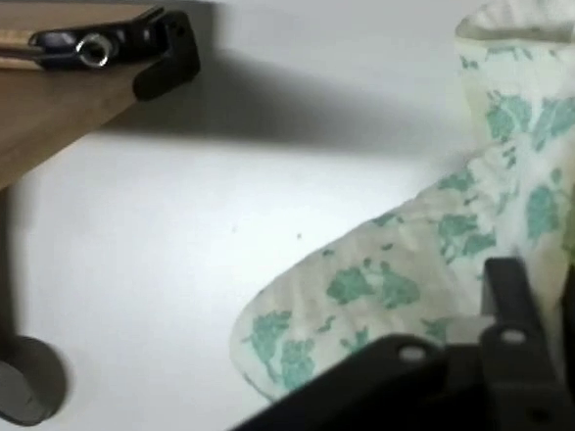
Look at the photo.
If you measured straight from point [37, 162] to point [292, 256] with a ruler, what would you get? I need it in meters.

0.111 m.

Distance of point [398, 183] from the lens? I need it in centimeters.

29.0 cm.

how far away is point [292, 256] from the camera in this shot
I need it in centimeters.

31.5 cm.

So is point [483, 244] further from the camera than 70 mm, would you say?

Yes.

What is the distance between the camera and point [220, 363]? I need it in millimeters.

338 mm.

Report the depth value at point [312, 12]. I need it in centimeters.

29.4 cm.

